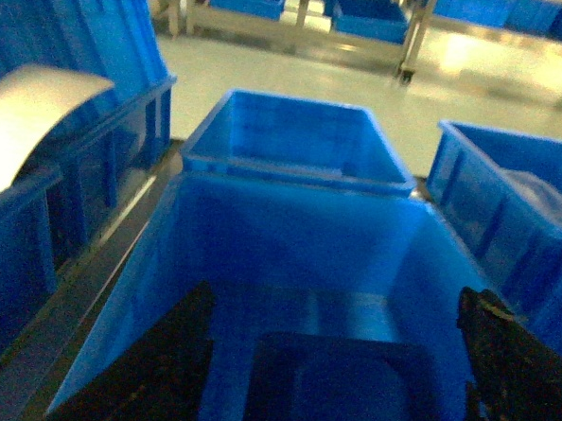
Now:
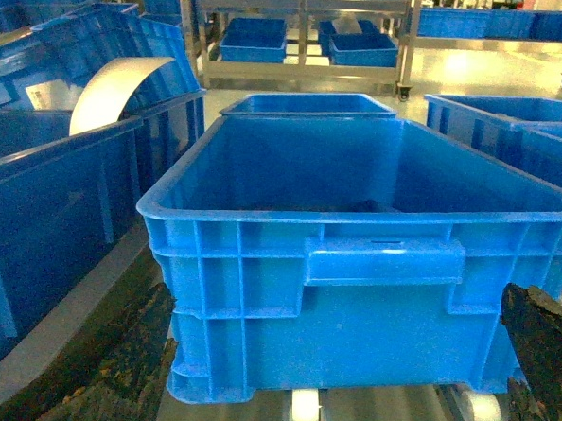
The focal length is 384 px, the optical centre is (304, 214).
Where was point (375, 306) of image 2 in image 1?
out of view
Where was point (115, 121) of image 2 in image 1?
[9, 187]
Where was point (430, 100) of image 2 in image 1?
[445, 132]
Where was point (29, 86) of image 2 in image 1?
out of view
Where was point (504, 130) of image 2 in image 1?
[544, 231]
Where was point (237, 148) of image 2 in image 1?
[195, 214]
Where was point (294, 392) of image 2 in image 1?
out of view
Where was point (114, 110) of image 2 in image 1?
[10, 165]
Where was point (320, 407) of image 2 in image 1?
out of view
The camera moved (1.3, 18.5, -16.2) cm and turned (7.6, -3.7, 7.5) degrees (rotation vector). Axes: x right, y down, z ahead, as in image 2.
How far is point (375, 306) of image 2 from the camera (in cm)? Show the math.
In image 1: out of view, so can't triangulate
Depth by eye ≈ 27.2 cm
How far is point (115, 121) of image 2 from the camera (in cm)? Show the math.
In image 1: (9, 187)
Lens distortion: small
With the camera's turn undone = (9, 187) rotated by (-7.6, 3.7, -7.5) degrees = (47, 274)
Shift in y = 274 - 121 = 153 px
Pixels from centre = 274 - 214 = 60 px
Depth = (focal length · move down - pixels from centre · move ahead) / shift = (384 · 18.5 - 60 · (-16.2)) / 153 = (7104 - (-972)) / 153 = 8076 / 153 = 52.8 cm
